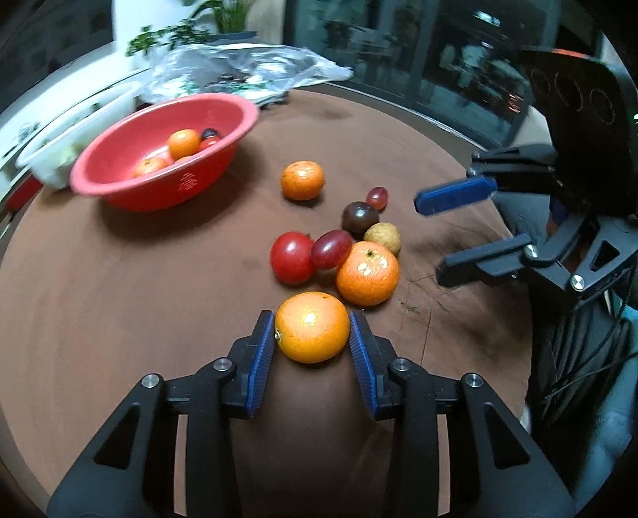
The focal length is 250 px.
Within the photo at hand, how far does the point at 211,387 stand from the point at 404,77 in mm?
2458

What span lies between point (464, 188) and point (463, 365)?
4.61 inches

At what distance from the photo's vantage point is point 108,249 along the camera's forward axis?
16.0 cm

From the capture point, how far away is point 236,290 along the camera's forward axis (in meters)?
0.15

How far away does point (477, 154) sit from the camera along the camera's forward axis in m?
0.14

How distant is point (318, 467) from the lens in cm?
9.4

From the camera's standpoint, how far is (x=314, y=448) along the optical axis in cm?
10.1

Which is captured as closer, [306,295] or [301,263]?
[306,295]

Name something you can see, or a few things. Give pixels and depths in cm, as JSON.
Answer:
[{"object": "orange", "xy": [312, 326], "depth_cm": 10.9}, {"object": "desk", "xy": [139, 302], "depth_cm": 13.8}, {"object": "red bowl", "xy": [223, 159], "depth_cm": 18.6}, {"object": "bag", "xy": [239, 71], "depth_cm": 34.8}]

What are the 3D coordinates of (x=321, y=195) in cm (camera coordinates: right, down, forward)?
(0.9, -5.4, 21.4)

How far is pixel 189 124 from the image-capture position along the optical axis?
246 millimetres

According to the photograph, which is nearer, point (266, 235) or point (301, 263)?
point (301, 263)

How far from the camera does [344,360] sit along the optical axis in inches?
5.22

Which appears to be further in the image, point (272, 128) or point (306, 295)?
point (272, 128)

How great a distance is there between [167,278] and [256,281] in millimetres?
66

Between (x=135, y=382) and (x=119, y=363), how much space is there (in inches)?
0.72

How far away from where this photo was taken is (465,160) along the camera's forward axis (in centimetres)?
133.4

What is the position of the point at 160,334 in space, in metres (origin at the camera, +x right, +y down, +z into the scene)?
(-0.095, 0.050, 0.129)
